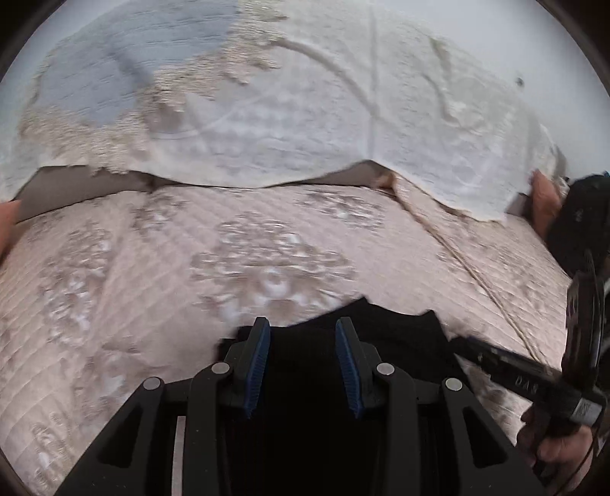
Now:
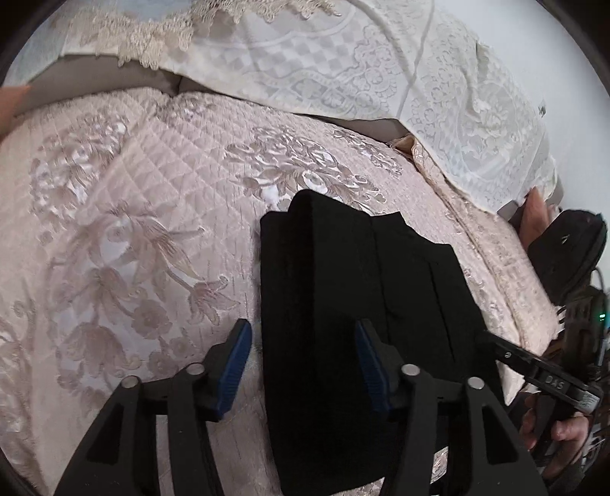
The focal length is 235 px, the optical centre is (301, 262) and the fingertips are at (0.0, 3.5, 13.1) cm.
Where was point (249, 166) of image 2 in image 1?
[211, 281]
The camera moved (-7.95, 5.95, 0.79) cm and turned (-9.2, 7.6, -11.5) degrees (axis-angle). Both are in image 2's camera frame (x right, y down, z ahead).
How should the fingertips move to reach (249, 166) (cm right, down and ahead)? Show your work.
Match in image 1: (211, 281)
Lens distortion: small
With the camera's turn undone = (211, 281) rotated by (9.2, -7.6, 11.5) degrees = (174, 220)
Disparity in x = 174 - 249 = -75 px
Pixels from centre = 174 - 301 = -127 px
Depth = (focal length · move right - pixels from centre · move ahead) / disparity = (235 · (-7.95) - (-127) · 0.79) / (-75) = (-1868.25 - (-100.33)) / (-75) = -1767.92 / (-75) = 23.6 cm
Right of the camera ≈ -5.6 cm
Down from the camera ≈ -10.5 cm
From the fingertips = (right, down, depth) - fingertips = (-5.6, -10.5, 23.6) - (0.0, 3.5, 13.1) = (-5.6, -14.0, 10.5) cm
Would the fingertips close on that exact spot? no
